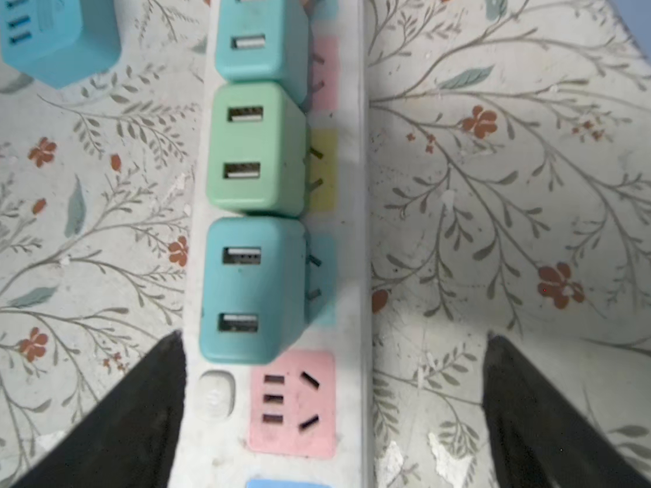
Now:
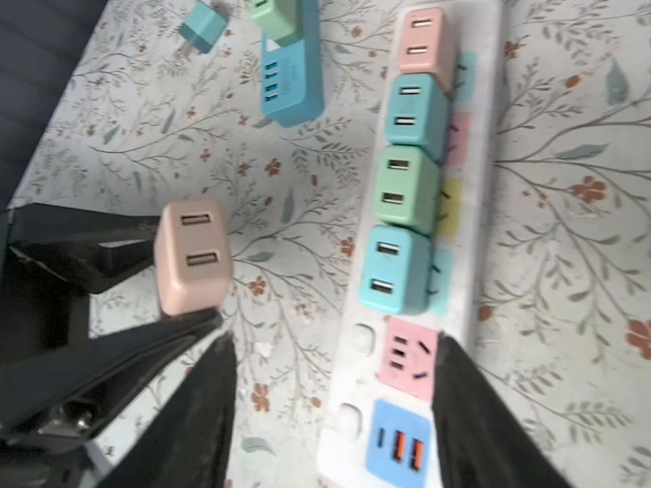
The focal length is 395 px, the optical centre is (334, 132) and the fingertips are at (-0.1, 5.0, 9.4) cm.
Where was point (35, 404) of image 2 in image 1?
out of view
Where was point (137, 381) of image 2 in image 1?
out of view
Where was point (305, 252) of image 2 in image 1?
[111, 274]
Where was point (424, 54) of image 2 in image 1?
out of view
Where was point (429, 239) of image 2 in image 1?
[302, 221]
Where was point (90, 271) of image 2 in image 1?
out of view
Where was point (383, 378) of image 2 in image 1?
[254, 444]
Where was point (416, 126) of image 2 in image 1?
[268, 49]
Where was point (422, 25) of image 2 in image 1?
out of view
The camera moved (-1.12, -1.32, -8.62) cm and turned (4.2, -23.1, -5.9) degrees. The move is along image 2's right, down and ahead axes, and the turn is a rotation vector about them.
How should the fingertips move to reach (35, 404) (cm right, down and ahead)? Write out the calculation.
Same point in image 1: out of view, so can't triangulate
Depth by eye ≈ 13.6 cm
Right of the camera ≈ -10.3 cm
Down from the camera ≈ 8.8 cm
Offset = (right, down, depth) - fingertips = (-10.3, 8.8, 13.6) - (-0.1, 5.0, 9.4) = (-10.2, 3.8, 4.2) cm
Between the fingers? no
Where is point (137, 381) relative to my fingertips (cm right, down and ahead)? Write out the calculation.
Same point in image 1: out of view, so can't triangulate
Depth by eye ≈ 17.7 cm
Right of the camera ≈ -8.8 cm
Down from the camera ≈ 10.5 cm
Offset = (right, down, depth) - fingertips = (-8.8, 10.5, 17.7) - (-0.1, 5.0, 9.4) = (-8.7, 5.5, 8.3) cm
Between the fingers? no
